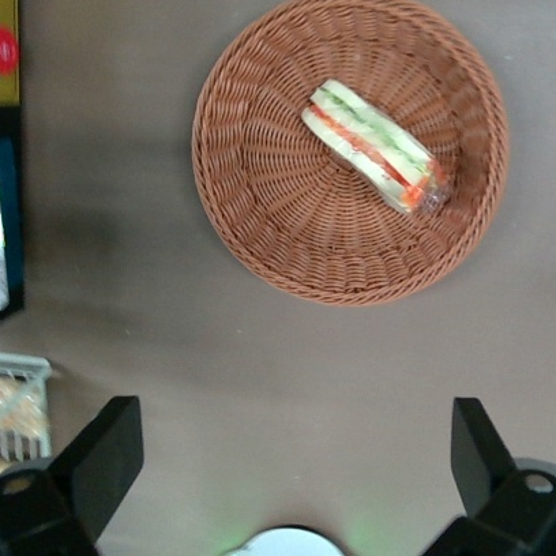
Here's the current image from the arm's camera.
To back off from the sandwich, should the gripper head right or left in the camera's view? Left.
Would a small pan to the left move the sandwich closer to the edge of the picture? Yes.
